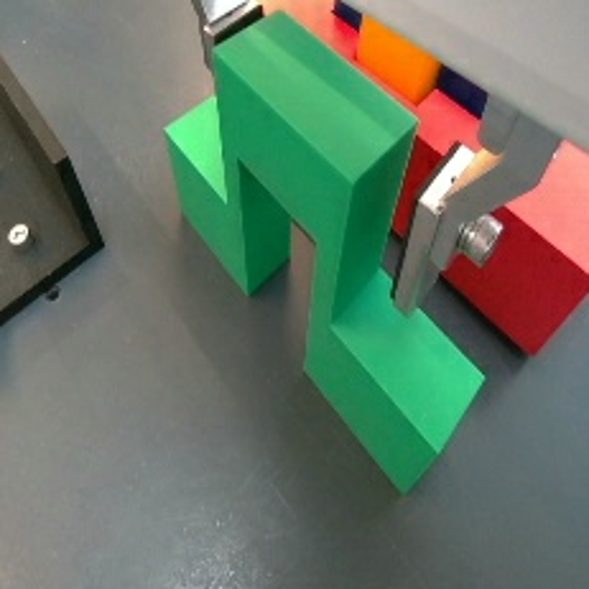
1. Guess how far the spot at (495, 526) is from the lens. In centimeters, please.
16.3 cm
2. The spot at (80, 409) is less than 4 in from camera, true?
nope
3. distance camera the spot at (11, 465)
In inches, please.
6.6 in
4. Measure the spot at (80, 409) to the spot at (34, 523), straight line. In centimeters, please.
3.6 cm
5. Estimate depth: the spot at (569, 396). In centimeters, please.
18.8 cm
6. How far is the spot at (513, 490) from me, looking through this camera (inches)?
6.7 in
